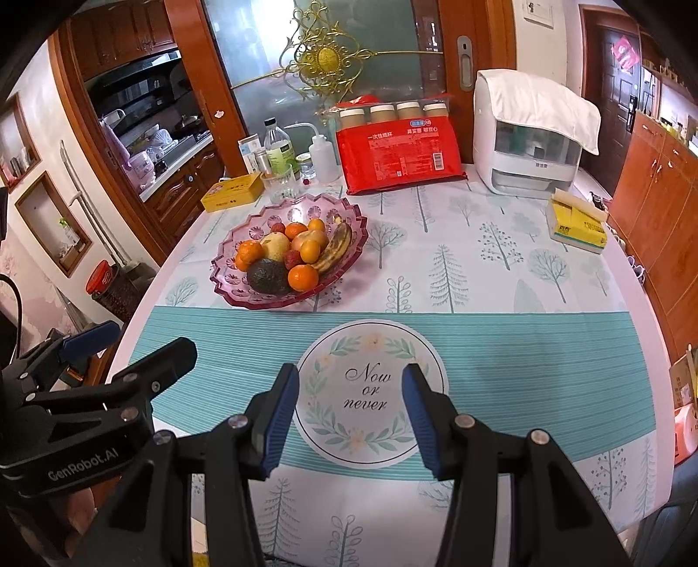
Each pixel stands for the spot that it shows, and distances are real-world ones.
[request] The point at (343, 185) is how far from the point at (399, 285)? Tell me briefly.
[reply] Roughly 36.1cm.
[request] Quick one: the point at (399, 285) or the point at (542, 406), which is farther out from the camera? Tell me briefly.
[reply] The point at (399, 285) is deeper.
[request] Depth ordering question: the point at (515, 305) in front of the point at (343, 185) relative to the camera? Yes or no?
[reply] Yes.
[request] The point at (202, 247) vs the point at (390, 417), which is nearer the lens? Tell me briefly.
[reply] Pretty sure it's the point at (390, 417).
[request] At what distance from the camera does the point at (184, 399) appear? Tell me briefly.
[reply] I'd estimate 34.7cm.
